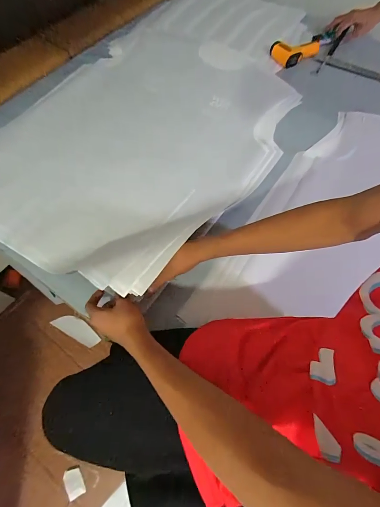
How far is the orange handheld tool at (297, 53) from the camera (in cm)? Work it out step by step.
Opposite edges: (269, 51), (318, 52)
True size across the view ≈ 15.2 cm
Apparent size = √((318 - 269)² + (52 - 51)²) = 49 px
Focal length ≈ 280 px
Depth = focal length × true size / apparent size = 280 × 15.2 / 49 = 86.9 cm
